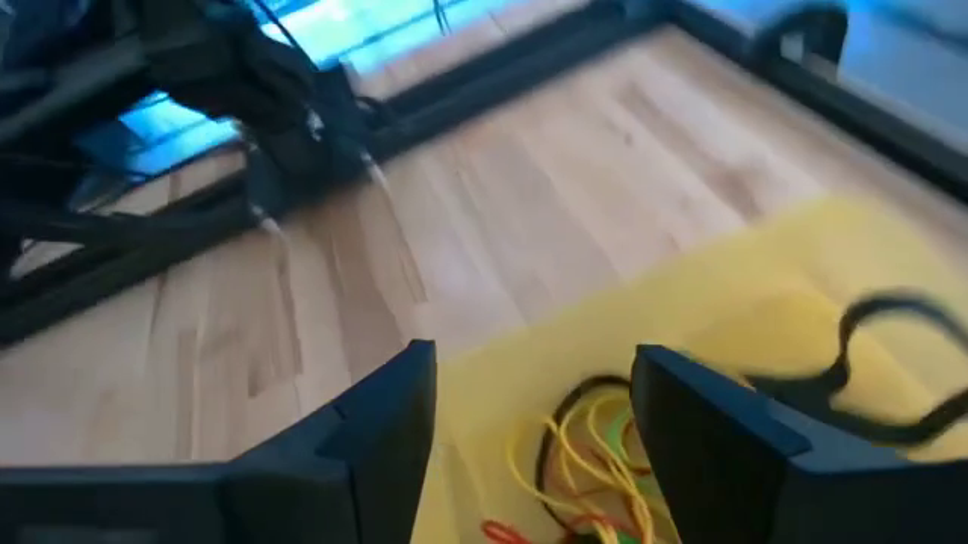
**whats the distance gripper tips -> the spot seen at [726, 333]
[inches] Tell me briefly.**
The spot seen at [726, 333] is 7.9 inches away.

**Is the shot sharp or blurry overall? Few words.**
Blurry, especially the background

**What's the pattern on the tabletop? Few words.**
Wood grain in light and dark strips

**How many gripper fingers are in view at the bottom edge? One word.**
Two

